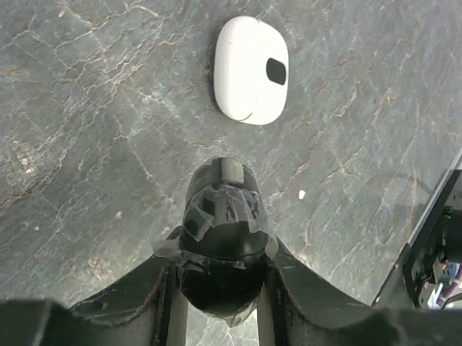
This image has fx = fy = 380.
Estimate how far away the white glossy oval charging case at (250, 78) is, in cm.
19.2
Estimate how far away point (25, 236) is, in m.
0.139
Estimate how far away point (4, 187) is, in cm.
13.3
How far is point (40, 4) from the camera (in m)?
0.138
